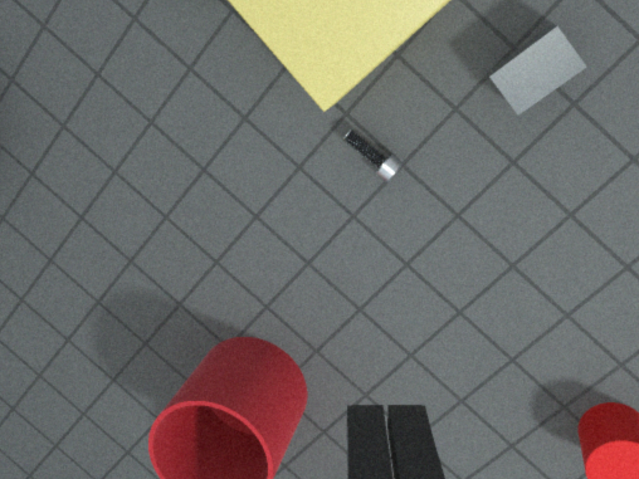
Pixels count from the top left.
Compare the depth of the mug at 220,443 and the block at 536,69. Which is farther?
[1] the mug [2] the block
1
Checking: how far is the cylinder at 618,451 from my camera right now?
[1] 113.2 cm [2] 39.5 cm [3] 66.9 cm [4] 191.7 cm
2
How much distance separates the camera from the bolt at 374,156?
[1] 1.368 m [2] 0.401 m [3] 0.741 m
2
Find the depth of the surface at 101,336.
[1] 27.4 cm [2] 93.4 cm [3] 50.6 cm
3
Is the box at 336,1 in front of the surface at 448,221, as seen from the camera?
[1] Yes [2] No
1
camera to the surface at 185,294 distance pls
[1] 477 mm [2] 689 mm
1
